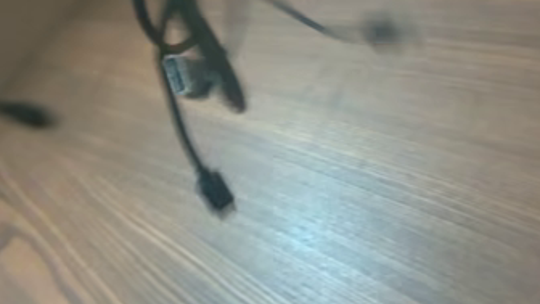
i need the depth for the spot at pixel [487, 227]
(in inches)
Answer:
14.7 in
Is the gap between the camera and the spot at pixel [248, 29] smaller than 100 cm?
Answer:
yes
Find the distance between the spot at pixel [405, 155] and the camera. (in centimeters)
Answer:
43.9 cm
